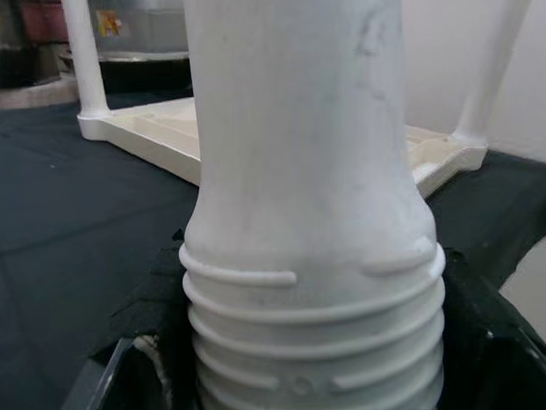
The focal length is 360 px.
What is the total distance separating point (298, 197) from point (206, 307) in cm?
2.5

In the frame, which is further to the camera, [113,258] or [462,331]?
[113,258]

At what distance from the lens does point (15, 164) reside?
1.573 ft

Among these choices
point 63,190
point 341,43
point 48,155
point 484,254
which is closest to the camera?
point 341,43

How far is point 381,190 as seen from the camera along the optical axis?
5.9 centimetres

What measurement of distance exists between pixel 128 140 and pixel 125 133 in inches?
0.49

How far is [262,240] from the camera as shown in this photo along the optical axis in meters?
0.058

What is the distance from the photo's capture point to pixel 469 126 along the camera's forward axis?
1.788 ft

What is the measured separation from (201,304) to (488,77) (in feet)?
1.976

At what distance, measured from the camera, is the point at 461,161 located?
0.525m

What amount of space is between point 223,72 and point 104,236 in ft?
1.056

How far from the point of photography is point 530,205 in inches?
17.81

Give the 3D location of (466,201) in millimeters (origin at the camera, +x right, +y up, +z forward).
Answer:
(246, 4, 448)

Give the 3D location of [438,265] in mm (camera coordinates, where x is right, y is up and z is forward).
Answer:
(30, -11, 65)

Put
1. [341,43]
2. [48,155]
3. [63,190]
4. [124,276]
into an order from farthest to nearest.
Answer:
[48,155] > [63,190] > [124,276] > [341,43]

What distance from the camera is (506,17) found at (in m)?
0.492

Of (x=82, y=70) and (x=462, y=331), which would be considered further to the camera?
(x=82, y=70)

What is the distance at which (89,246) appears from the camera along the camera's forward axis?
12.76 inches

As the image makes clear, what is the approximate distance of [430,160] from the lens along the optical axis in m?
0.519

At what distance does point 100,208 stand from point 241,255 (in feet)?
1.223

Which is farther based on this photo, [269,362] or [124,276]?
[124,276]

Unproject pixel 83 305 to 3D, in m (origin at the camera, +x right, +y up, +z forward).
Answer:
(-0.137, -0.073, 0.259)

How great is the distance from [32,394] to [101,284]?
90 millimetres
